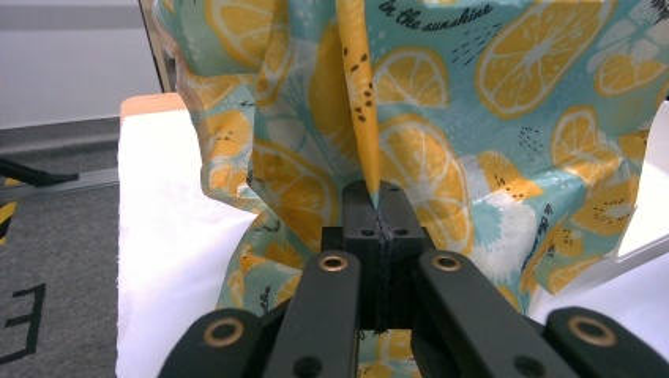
**Find the difference in distance from the camera, the spot at 557,101 versus the spot at 425,262. (in inches)**
3.4

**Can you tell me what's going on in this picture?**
A black gripper is pinching a fold of teal fabric printed with yellow citrus slices, above a white surface with a grey floor off to the left.

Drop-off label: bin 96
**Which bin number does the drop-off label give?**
96

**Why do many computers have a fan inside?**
The fan moves air over hot parts to keep them from overheating.

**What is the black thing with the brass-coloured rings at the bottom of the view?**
A robotic gripper

**how about the cloth @ 441,118, is it farther than 12 in from the camera**
nope

